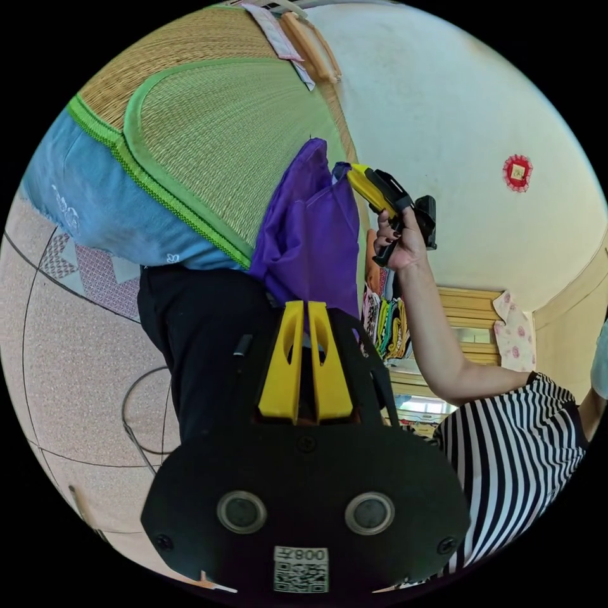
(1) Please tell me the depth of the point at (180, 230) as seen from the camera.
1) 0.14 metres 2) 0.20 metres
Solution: 2
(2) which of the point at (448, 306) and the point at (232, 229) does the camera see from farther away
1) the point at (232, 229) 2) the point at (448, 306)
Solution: 2
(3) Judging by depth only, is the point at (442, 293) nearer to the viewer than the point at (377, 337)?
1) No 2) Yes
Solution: 1
